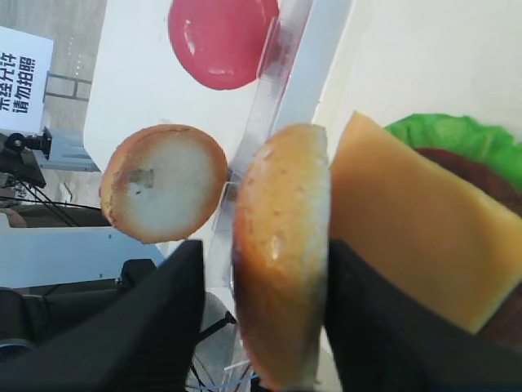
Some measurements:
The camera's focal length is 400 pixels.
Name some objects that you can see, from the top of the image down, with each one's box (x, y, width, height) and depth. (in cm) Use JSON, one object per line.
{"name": "clear plastic tray", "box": [206, 0, 146, 287], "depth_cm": 24.5}
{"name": "red tomato slice", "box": [168, 0, 111, 90], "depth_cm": 26.5}
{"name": "white paper sign", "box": [0, 27, 53, 106], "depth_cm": 220.5}
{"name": "yellow cheese slice", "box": [330, 113, 192, 220], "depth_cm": 14.7}
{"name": "green lettuce leaf", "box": [387, 114, 135, 75], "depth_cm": 15.9}

